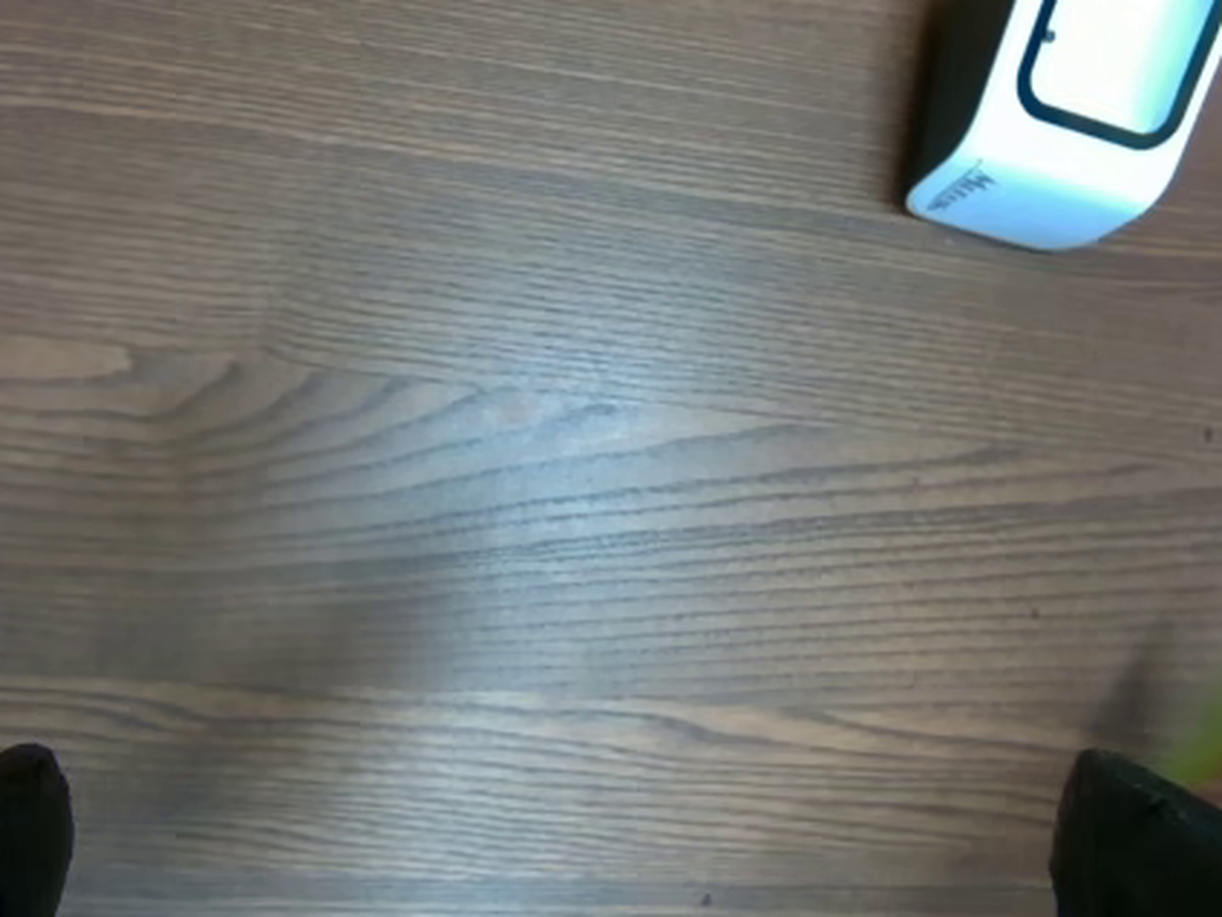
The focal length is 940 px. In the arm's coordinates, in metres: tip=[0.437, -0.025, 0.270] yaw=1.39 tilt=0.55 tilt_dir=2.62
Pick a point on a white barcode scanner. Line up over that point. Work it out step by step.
White barcode scanner: pixel (1085, 30)
Where the gripper would land: (401, 597)
Offset right in the image ~ 0.241 m
Offset up in the image ~ 0.213 m
Image right, in the arm's axes = (cos(yaw), sin(yaw)) = (cos(1.39), sin(1.39)) = (0.180, 0.984)
Image up, in the arm's axes = (-sin(yaw), cos(yaw)) = (-0.984, 0.180)
Move = offset right * image right + offset up * image up = 0.241 * (0.180, 0.984) + 0.213 * (-0.984, 0.180) = (-0.166, 0.275) m
Goal = tip + move = (0.437, -0.025) + (-0.166, 0.275) = (0.271, 0.250) m
Length of the move = sqrt((-0.166)**2 + 0.275**2) = 0.321 m
Lined up already (within 0.02 m)? 0.321 >= 0.02, so no
